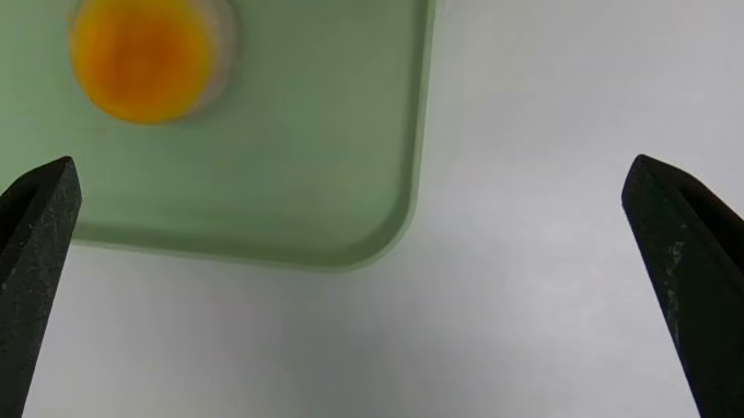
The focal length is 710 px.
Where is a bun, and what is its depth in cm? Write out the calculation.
Location: (150, 47)
Edges: (72, 46), (237, 52)
Size in the image = √((237 − 72)² + (52 − 46)²) = 165 px
Physical size ≈ 6.3 cm
Distance from the camera = focal length × physical size ÷ size in the image = 710 × 6.3 ÷ 165 = 27.1 cm
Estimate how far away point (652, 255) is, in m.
0.109
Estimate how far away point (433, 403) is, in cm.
30.9
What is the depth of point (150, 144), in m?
0.303
